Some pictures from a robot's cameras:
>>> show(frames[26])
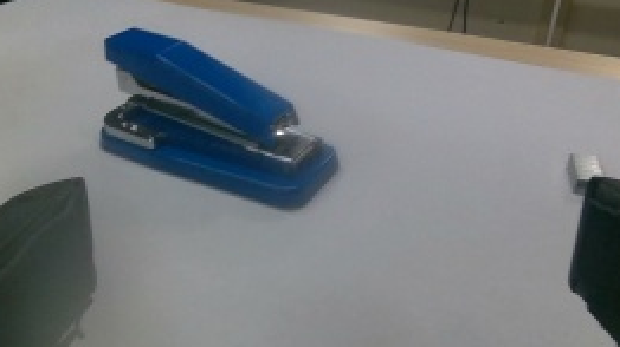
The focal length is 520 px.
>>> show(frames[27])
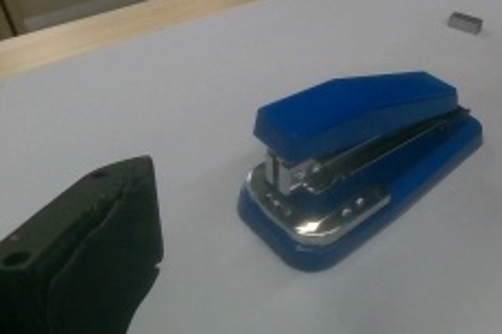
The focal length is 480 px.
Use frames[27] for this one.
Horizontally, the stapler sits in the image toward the right.
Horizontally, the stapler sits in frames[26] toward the left.
